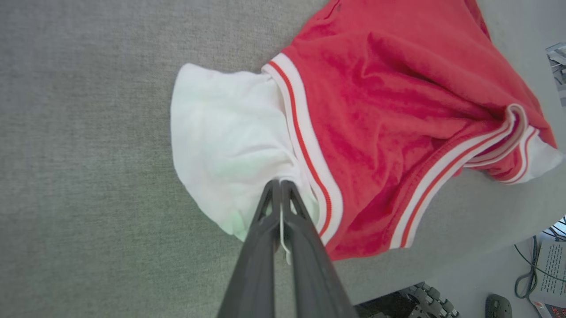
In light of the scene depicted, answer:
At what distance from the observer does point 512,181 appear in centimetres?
21.6

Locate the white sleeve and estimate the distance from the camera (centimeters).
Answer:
[221,141], 12.1 centimeters

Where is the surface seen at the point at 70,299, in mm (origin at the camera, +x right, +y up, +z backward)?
(-114, -79, -109)

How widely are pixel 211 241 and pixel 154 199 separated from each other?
41 millimetres

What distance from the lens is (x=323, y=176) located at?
0.433 feet

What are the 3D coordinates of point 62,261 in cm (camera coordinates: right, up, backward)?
(-11.6, -5.7, -10.8)

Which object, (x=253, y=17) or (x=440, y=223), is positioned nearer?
(x=253, y=17)

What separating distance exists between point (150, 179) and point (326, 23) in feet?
0.51

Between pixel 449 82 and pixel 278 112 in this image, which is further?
pixel 449 82

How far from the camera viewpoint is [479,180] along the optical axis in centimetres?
21.1

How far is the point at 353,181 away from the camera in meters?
0.15

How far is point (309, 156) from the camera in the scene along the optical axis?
0.434ft

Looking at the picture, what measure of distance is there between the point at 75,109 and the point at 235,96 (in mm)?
84

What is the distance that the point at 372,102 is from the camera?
163 millimetres

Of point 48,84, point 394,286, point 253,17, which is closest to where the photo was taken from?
point 48,84

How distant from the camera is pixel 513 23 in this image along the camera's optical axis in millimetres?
254

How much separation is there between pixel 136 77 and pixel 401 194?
7.63 inches

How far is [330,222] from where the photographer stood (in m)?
0.13
